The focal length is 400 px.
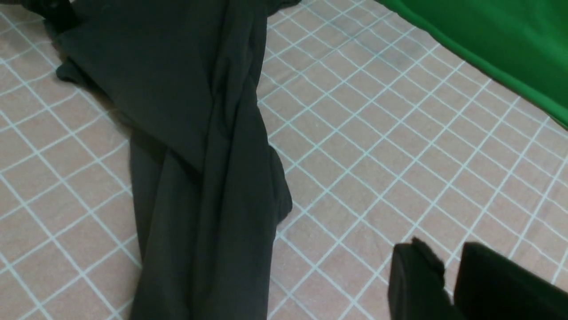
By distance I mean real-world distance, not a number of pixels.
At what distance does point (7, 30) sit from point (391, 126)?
0.486 metres

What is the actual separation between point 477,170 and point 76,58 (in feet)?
1.609

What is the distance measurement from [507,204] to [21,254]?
496 mm

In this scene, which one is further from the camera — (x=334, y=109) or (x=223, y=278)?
(x=334, y=109)

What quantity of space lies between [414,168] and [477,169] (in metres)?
0.081

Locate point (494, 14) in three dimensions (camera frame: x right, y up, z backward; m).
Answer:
(0.285, 0.214, -0.568)

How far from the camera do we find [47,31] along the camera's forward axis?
0.499 m

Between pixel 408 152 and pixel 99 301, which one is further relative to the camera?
pixel 408 152

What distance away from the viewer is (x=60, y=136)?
16.54 inches

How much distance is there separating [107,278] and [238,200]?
0.134 m

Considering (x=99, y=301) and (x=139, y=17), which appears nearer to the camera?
(x=99, y=301)

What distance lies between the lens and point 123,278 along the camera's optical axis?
0.353 meters

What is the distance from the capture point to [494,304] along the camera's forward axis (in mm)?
91

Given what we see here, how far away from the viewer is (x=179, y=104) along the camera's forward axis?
461 mm

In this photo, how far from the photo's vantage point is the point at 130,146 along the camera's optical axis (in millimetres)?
425

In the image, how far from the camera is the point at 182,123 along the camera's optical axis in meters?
0.445

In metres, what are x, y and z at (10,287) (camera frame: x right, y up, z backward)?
(-0.233, -0.100, -0.334)

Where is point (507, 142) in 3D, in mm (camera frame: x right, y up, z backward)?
(277, 33, -519)

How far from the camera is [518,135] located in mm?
528

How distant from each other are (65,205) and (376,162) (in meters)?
0.325

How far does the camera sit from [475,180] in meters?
0.475
